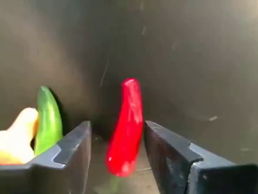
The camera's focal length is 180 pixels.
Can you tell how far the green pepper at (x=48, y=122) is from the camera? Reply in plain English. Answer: From the viewpoint of this photo, the green pepper at (x=48, y=122) is 10.5 cm away.
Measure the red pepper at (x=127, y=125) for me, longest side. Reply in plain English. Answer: The estimate for the length of the red pepper at (x=127, y=125) is 6.0 cm.
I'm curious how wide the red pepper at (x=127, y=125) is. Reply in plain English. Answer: The real width of the red pepper at (x=127, y=125) is roughly 1.6 cm.
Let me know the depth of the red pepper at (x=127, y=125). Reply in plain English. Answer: Seen from the camera, the red pepper at (x=127, y=125) lies at a depth of 10.3 cm.
